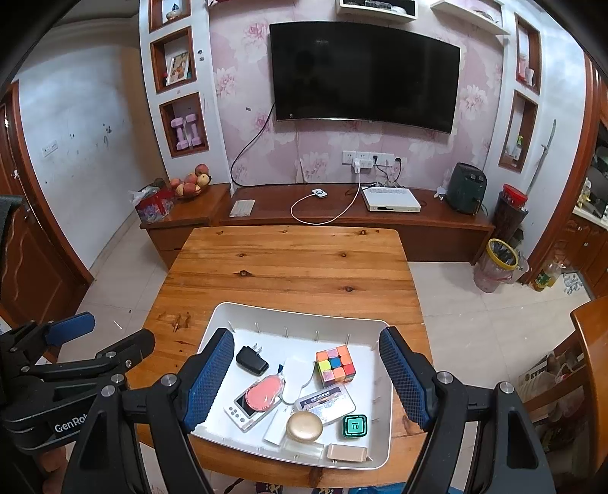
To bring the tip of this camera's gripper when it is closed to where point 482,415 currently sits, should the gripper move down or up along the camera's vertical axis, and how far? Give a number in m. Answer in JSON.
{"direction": "down", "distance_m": 0.022}

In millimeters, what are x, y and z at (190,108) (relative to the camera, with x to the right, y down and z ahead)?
(-699, -950, 1027)

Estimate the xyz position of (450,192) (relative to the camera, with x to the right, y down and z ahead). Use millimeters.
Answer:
(914, -485, 1241)

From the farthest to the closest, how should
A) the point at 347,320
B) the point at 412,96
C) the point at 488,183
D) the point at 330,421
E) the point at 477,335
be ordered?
the point at 488,183 → the point at 477,335 → the point at 412,96 → the point at 347,320 → the point at 330,421

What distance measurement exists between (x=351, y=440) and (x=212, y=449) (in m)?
0.233

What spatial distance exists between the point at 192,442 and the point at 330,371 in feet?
0.919

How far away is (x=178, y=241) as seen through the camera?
1.168m

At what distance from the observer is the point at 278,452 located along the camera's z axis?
286mm

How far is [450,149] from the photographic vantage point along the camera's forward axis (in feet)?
3.894

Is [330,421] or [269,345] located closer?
[330,421]

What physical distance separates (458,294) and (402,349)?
4.778ft

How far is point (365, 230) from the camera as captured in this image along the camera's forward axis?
66.0 cm

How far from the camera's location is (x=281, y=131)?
1.196m

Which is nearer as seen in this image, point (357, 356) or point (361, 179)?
point (357, 356)

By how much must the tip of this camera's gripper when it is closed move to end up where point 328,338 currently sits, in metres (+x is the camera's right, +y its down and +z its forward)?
(0.037, 0.090, 0.285)

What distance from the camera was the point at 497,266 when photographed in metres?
1.053

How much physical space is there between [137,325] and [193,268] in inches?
39.63

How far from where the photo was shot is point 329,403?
319 millimetres

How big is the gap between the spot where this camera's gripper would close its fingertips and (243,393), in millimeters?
290

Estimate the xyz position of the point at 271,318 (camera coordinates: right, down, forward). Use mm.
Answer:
(-64, 88, 404)

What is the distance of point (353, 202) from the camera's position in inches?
50.53

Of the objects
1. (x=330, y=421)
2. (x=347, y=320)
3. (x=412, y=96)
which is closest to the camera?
(x=330, y=421)

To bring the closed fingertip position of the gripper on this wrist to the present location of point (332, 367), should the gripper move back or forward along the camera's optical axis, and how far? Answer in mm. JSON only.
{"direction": "forward", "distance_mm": 213}

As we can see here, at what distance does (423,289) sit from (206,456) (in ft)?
4.412

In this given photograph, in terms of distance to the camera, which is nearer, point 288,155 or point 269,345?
point 269,345

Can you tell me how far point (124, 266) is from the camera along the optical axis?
4.960 feet

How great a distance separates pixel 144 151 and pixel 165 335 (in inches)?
101.62
